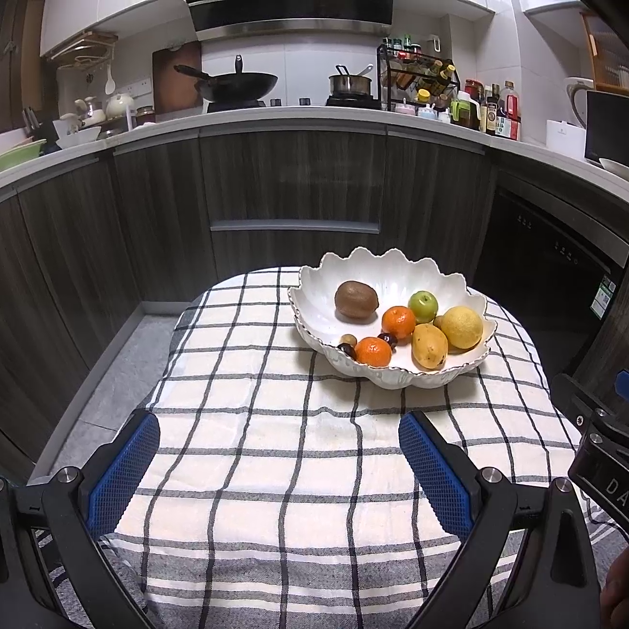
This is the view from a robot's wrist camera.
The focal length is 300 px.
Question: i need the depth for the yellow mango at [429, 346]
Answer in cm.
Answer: 32.9 centimeters

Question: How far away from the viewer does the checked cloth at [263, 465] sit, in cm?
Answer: 26.5 centimeters

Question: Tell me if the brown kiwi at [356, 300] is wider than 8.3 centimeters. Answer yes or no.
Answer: no

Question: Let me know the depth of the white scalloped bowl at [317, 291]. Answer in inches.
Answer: 17.3 inches

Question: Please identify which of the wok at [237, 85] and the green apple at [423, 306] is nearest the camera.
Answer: the green apple

